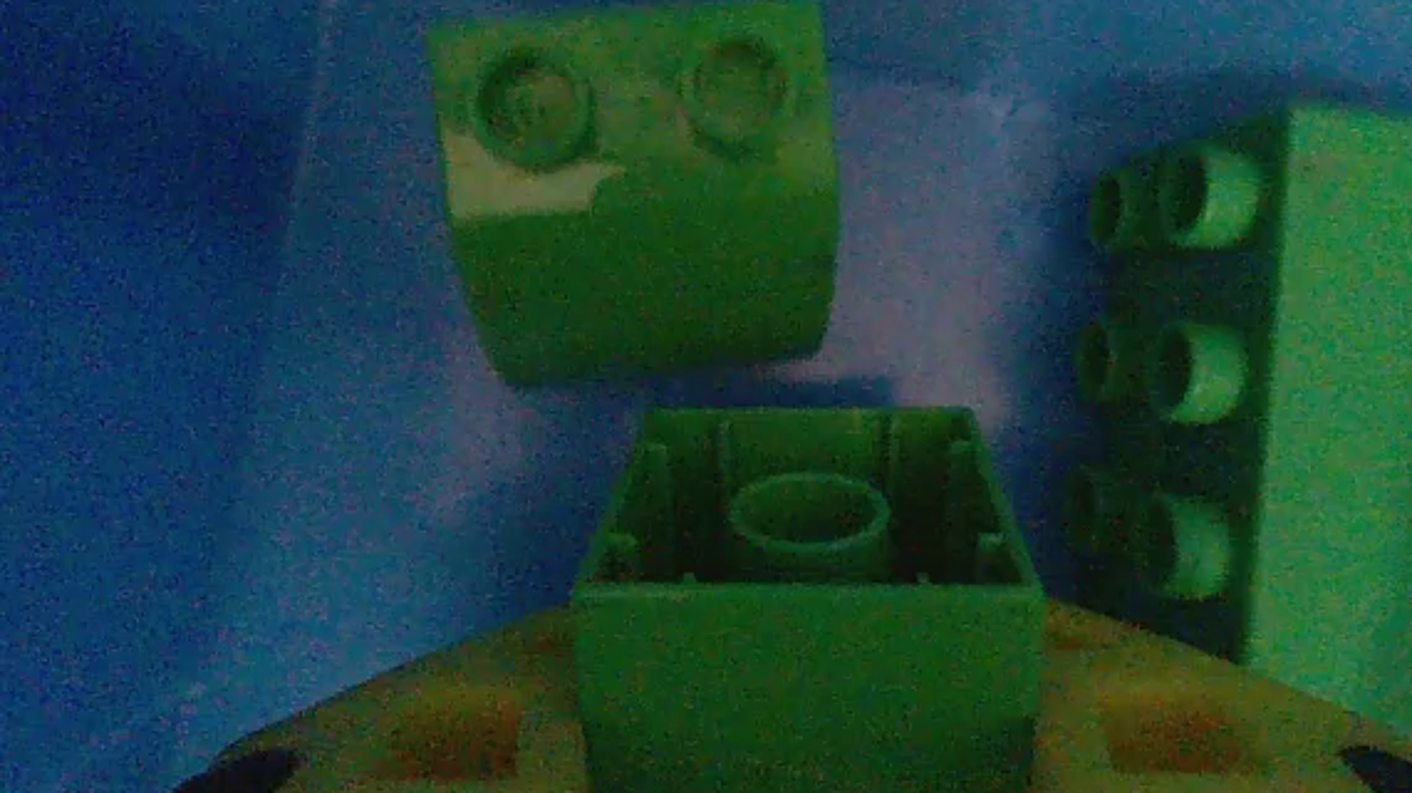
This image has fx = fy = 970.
To grasp the curved brick at (x=640, y=192), what opening width is needed (cm)?
Answer: approx. 3.1 cm
How far off is the curved brick at (x=640, y=192) from whoever took this picture (cm)?
Answer: approx. 7.8 cm
Please tell me the depth of the green brick at (x=806, y=662) as seen from the camera. In cm, please.
Answer: approx. 6.3 cm
Q: distance between the long brick at (x=1289, y=400) and the green brick at (x=806, y=662) (cm)?
Answer: approx. 4.8 cm
